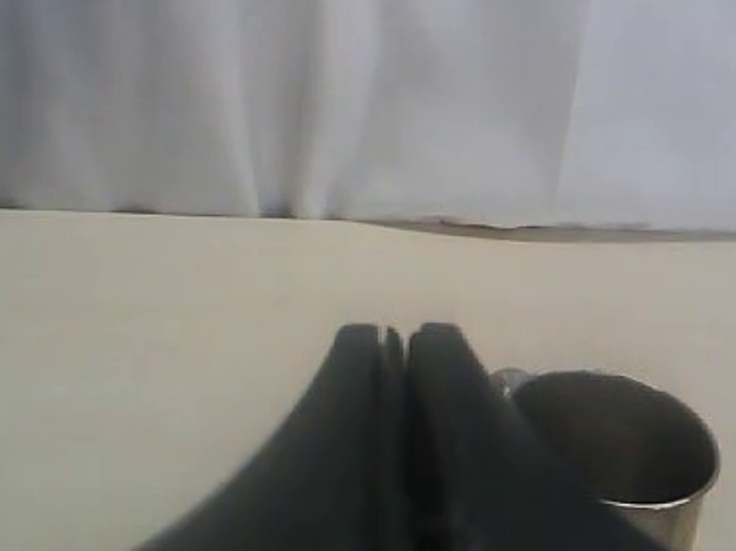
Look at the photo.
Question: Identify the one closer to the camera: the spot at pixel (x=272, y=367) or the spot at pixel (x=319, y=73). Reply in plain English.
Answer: Comparing how far the spot at pixel (x=272, y=367) and the spot at pixel (x=319, y=73) are from the camera, the nearer is the spot at pixel (x=272, y=367).

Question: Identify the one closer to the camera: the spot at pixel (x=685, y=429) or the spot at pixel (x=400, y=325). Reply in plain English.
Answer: Comparing how far the spot at pixel (x=685, y=429) and the spot at pixel (x=400, y=325) are from the camera, the nearer is the spot at pixel (x=685, y=429).

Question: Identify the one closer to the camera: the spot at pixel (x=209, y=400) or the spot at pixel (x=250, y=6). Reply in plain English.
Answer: Comparing how far the spot at pixel (x=209, y=400) and the spot at pixel (x=250, y=6) are from the camera, the nearer is the spot at pixel (x=209, y=400).

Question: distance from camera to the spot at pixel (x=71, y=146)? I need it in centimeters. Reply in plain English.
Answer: The depth at the spot at pixel (x=71, y=146) is 66.6cm.

